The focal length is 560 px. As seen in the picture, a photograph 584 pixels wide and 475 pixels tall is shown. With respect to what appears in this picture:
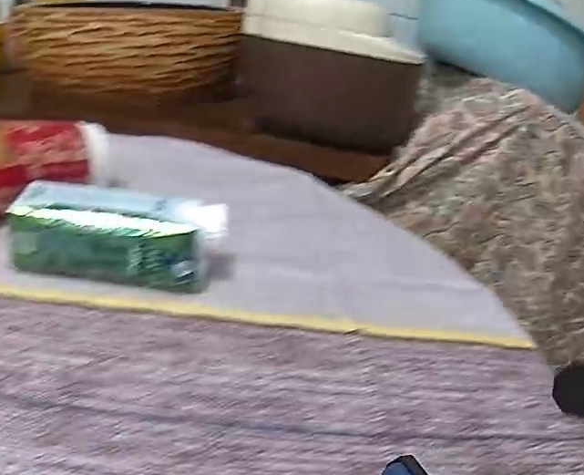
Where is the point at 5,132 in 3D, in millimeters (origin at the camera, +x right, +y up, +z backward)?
(-196, 79, -351)

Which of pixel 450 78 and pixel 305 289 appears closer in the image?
pixel 305 289

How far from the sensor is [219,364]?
280 mm

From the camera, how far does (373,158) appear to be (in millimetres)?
690

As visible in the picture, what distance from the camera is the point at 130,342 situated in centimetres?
28.2

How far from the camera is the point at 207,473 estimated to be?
0.21m

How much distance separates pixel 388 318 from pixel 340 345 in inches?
1.93

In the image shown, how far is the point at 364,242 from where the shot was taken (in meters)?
0.44

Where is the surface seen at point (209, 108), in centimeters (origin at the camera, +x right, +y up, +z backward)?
(-11.1, 18.3, -77.0)

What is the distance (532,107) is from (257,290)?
0.51 m

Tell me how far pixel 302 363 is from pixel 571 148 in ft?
1.87

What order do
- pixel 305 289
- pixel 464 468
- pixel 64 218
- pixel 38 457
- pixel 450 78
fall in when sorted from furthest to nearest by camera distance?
pixel 450 78
pixel 305 289
pixel 64 218
pixel 464 468
pixel 38 457

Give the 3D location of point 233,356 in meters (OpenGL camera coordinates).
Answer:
(-0.030, -0.062, -0.289)

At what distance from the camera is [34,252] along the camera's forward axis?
0.31 metres

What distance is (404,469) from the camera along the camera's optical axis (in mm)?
104

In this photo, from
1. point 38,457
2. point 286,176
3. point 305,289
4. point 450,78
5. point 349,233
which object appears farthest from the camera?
point 450,78

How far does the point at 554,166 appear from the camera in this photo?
68.3 centimetres

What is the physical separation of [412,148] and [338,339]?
0.42 m

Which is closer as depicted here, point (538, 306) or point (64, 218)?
point (64, 218)

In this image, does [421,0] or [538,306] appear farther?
[421,0]

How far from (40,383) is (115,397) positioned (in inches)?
1.48

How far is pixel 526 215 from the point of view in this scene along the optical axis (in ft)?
2.31

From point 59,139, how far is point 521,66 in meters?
0.62
